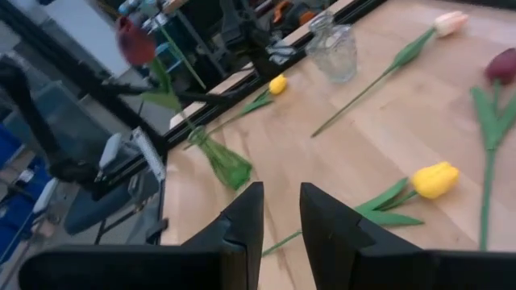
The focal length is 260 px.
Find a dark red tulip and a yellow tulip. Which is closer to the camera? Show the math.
Dark red tulip: pixel (501, 69), depth ≈ 32.9 cm
Yellow tulip: pixel (436, 178), depth ≈ 27.6 cm
Comparison: 27.6 < 32.9
Closer to the camera: yellow tulip
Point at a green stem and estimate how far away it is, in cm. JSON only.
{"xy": [492, 152], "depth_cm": 29.4}
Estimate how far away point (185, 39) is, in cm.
261.9
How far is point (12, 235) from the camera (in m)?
2.703
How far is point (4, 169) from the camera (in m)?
2.984
